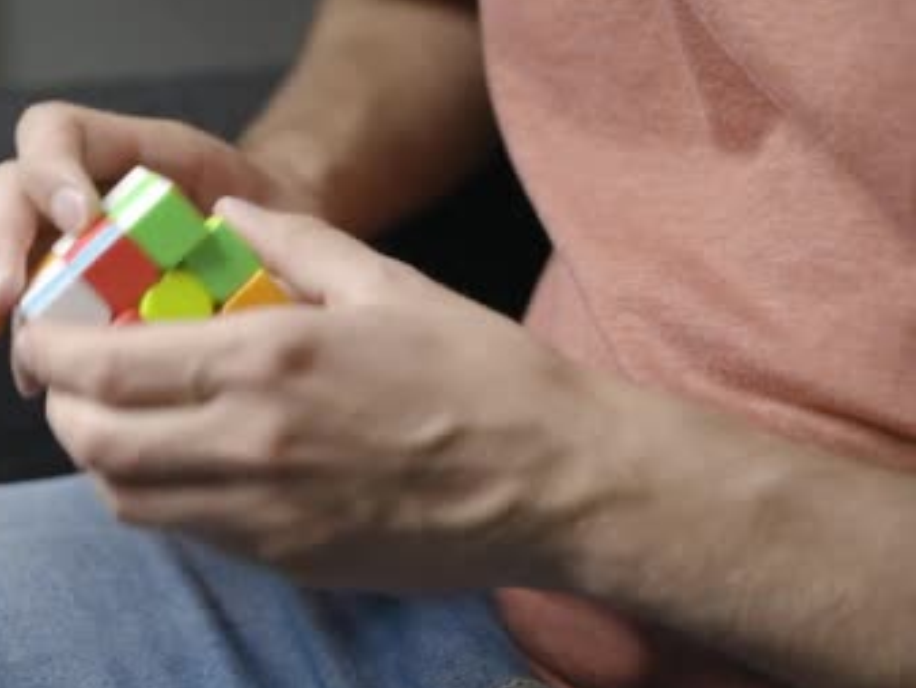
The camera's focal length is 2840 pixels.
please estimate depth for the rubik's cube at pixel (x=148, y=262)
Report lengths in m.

Close to 0.816 meters.

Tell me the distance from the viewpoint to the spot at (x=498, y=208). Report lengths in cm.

It's 116.3 centimeters away.

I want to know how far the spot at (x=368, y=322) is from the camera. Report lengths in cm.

Its depth is about 77.6 centimeters.

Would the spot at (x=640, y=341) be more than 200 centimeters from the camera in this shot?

No

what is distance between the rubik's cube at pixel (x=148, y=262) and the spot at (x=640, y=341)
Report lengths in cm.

~18.4 centimeters

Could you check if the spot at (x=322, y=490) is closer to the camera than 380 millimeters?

No

